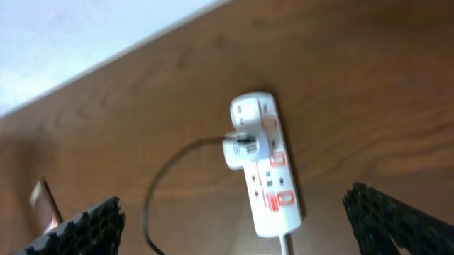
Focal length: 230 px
the white adapter at (256, 153) L/R = right
